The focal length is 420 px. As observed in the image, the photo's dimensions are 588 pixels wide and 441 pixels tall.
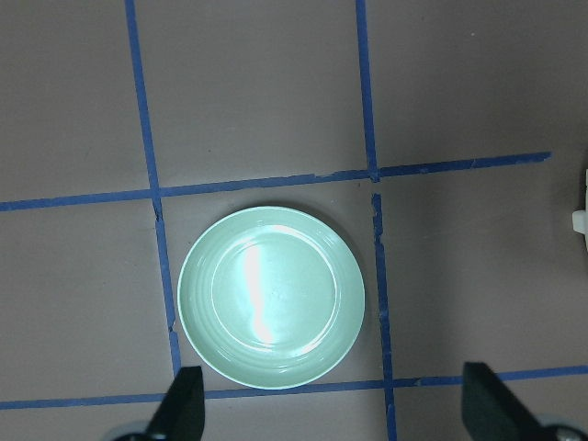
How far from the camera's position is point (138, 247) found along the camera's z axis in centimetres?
48.5

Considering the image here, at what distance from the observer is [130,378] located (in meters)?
0.51

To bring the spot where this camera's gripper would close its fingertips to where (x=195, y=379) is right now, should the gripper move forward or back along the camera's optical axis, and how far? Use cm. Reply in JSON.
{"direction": "back", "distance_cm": 2.1}

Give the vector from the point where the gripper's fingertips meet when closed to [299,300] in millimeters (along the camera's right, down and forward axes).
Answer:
(-10, 33, 319)

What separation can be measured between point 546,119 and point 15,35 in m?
0.58

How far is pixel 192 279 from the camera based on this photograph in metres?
0.47

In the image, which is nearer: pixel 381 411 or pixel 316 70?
pixel 316 70

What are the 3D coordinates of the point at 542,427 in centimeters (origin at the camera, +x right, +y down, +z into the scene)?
(6.4, 5.4, 11.0)

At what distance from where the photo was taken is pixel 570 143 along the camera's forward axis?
449mm

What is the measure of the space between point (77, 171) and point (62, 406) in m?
0.29

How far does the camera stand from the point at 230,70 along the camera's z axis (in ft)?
1.50

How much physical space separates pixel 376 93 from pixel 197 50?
196 millimetres

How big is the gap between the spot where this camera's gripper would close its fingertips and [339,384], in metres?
0.36

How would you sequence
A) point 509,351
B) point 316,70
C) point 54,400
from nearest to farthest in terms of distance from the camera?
point 316,70 → point 509,351 → point 54,400

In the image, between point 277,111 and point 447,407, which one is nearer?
point 277,111

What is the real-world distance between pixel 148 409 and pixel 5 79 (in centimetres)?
41.1

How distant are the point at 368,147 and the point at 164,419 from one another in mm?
385

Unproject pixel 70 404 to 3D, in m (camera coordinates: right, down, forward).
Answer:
(-0.276, 0.225, 0.513)

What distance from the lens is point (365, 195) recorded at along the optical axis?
1.528ft

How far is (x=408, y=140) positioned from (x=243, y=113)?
18.0 cm

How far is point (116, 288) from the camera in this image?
0.49m

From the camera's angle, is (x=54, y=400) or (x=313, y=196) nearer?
(x=313, y=196)

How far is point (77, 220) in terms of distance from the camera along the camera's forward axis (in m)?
0.48

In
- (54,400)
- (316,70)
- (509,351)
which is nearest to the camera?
(316,70)

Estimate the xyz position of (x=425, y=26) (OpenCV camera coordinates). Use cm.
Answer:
(13.3, -20.1, 44.1)

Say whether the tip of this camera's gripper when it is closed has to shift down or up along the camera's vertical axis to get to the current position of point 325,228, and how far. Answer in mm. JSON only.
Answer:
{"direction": "up", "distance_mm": 49}

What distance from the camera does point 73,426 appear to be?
1.695ft
